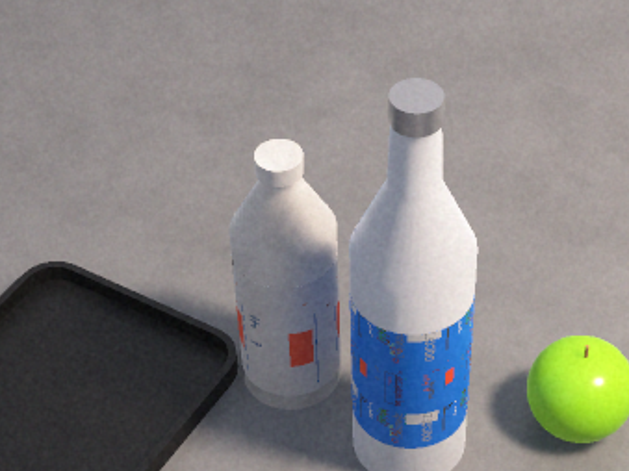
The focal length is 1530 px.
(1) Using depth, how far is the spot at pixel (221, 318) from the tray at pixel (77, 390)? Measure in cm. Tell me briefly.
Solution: About 11.9 cm, straight-line.
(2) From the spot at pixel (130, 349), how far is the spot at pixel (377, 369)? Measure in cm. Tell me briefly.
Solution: ~23.4 cm
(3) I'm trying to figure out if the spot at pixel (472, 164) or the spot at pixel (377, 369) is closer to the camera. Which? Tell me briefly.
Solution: the spot at pixel (377, 369)
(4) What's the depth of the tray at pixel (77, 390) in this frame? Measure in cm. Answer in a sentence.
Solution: That's 106.9 cm.
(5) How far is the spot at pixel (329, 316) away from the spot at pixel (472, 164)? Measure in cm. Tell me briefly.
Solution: Approximately 27.2 cm.
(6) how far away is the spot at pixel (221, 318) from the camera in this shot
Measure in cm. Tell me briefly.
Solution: 111.7 cm from the camera.
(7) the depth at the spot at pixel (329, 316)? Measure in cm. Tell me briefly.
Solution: Close to 100.7 cm.
